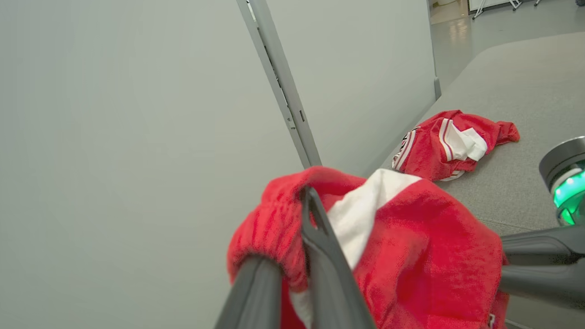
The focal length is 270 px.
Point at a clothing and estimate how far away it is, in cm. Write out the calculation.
Location: (455, 138)
Opposite edges: (435, 115), (467, 171)
Apparent size = sqrt((467 - 435)**2 + (171 - 115)**2) = 64 px
Physical size ~ 12.3 cm
Depth = focal length * physical size / apparent size = 270 * 12.3 / 64 = 51.9 cm
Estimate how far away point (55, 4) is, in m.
0.404
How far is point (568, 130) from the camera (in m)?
0.515
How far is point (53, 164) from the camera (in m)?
0.440
